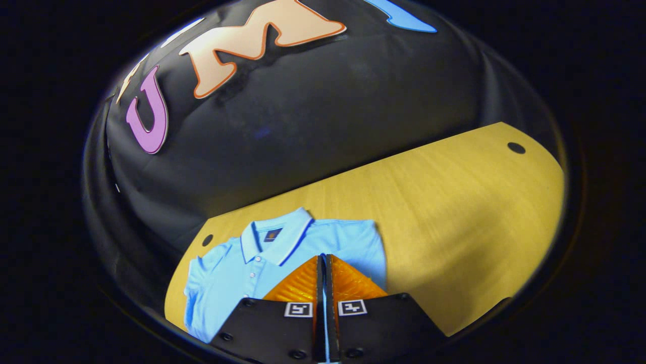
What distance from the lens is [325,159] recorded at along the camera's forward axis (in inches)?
13.73

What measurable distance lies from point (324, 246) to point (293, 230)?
72 millimetres

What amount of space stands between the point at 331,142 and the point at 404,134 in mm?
166

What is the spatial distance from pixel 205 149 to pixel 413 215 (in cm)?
45.3

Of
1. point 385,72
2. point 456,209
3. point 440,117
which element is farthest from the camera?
point 440,117

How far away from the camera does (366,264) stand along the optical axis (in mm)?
173

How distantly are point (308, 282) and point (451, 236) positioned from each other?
17.2 centimetres

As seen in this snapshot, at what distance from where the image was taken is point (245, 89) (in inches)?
9.36

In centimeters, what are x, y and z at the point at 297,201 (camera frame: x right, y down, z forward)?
(-6.0, 4.0, 35.8)

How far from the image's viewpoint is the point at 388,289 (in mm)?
130

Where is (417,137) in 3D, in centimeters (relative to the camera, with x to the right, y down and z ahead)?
(21.8, -12.7, 31.3)

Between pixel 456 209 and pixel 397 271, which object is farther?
pixel 456 209

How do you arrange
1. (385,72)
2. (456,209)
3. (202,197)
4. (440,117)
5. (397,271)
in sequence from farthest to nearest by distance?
(202,197), (440,117), (385,72), (456,209), (397,271)

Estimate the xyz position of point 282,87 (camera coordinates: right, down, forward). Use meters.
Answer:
(-0.077, -0.212, 0.245)

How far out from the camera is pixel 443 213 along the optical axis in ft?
0.567

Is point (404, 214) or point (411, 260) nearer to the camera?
point (411, 260)

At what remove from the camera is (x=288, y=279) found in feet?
0.313

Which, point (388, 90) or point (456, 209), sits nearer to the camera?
point (456, 209)

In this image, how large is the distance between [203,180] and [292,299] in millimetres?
441

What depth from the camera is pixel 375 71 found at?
22.6 cm

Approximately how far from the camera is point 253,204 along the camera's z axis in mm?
434

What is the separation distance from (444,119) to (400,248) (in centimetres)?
35.4

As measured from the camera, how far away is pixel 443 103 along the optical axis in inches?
9.97
